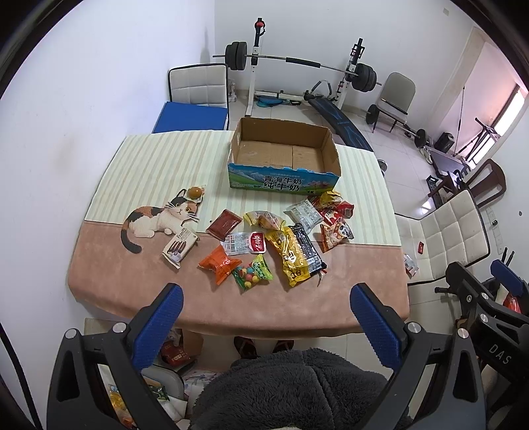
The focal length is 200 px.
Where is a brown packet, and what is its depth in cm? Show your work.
Pixel: (224, 224)
Endpoints: (213, 236), (234, 213)
Size in pixels = sqrt((234 - 213)**2 + (236 - 213)**2) = 31 px
Real size ~ 9.4 cm
Depth = focal length * real size / size in pixels = 200 * 9.4 / 31 = 60.6 cm
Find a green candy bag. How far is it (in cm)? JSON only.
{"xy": [256, 273], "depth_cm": 50.5}
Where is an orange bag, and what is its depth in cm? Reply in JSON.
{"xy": [218, 263], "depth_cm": 50.1}
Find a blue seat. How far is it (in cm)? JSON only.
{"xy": [191, 117], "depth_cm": 107.9}
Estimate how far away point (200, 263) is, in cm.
52.3
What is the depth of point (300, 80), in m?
1.86
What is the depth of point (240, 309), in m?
0.48
